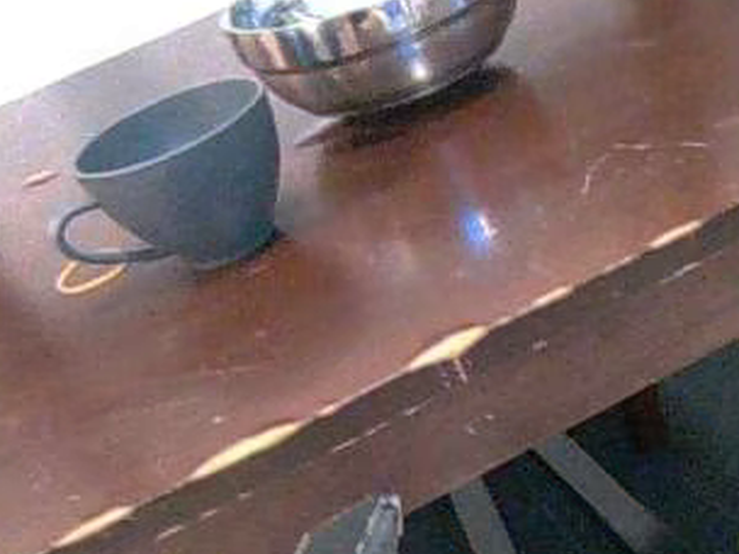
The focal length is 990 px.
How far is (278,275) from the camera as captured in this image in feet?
1.422

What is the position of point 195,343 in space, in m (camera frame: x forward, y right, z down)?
(0.409, -0.069, 0.028)

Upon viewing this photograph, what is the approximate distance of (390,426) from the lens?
34.7 centimetres

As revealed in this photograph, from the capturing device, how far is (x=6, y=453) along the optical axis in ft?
1.288

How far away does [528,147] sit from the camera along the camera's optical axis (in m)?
0.448

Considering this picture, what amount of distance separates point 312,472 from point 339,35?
0.783ft

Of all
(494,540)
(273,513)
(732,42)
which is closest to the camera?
(273,513)

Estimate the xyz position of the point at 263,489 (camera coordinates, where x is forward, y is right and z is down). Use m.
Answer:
(0.343, -0.036, 0.074)

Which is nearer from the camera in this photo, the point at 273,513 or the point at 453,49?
the point at 273,513

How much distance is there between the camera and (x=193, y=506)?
337mm

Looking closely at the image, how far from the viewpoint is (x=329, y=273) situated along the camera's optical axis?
1.368ft

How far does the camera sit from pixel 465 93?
0.529m

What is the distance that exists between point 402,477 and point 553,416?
0.062 metres

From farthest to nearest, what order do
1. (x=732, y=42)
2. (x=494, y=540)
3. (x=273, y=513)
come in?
(x=494, y=540) > (x=732, y=42) > (x=273, y=513)

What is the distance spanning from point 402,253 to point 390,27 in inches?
5.64

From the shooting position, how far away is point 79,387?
0.416 meters

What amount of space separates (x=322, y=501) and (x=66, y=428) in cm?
10.7

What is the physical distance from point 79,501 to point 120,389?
64 mm

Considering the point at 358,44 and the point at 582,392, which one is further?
the point at 358,44

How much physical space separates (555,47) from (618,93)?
0.273 feet

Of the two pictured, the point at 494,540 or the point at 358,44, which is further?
the point at 494,540

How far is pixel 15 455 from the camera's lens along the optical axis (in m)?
0.387

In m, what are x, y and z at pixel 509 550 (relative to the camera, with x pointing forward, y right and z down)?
(0.919, 0.133, 0.261)
